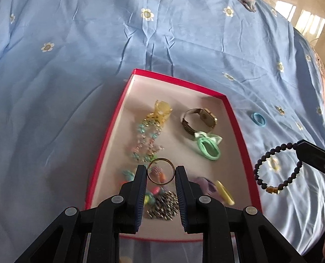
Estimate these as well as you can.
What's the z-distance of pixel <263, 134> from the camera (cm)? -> 31.2
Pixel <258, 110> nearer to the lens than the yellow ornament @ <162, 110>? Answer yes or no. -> no
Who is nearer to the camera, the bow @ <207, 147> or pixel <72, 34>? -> bow @ <207, 147>
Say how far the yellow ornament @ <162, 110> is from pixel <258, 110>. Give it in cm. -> 28.0
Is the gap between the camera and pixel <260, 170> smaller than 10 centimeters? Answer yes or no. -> no
